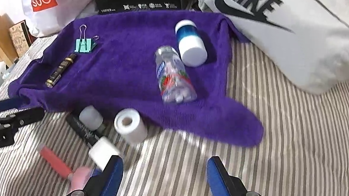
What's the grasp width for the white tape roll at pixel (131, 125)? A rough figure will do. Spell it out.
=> Twenty-eight millimetres.
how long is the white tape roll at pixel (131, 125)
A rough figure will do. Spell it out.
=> Forty-two millimetres.
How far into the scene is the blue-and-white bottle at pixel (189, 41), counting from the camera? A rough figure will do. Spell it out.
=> Two hundred thirty-two millimetres.
